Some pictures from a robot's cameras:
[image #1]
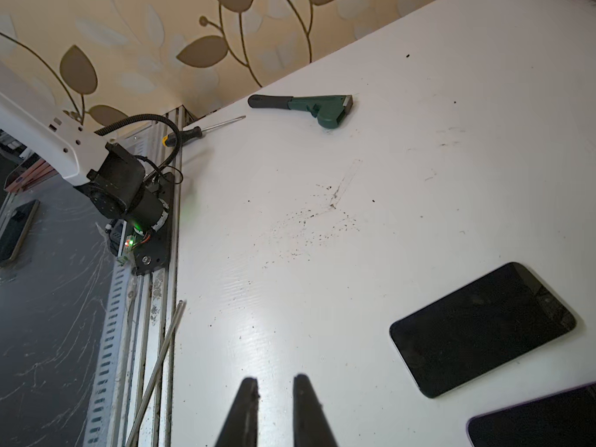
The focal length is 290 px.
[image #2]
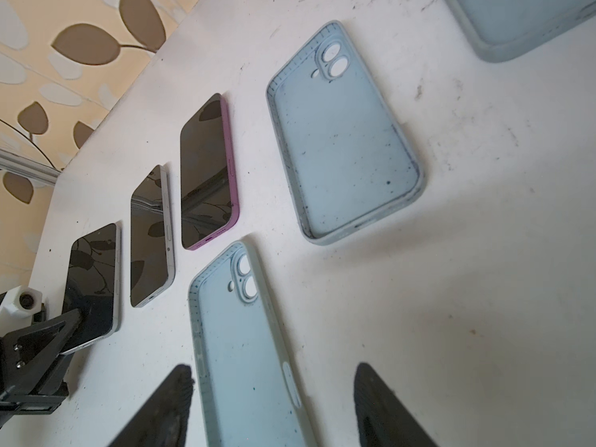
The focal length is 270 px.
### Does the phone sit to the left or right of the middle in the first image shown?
Right

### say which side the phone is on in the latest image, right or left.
Left

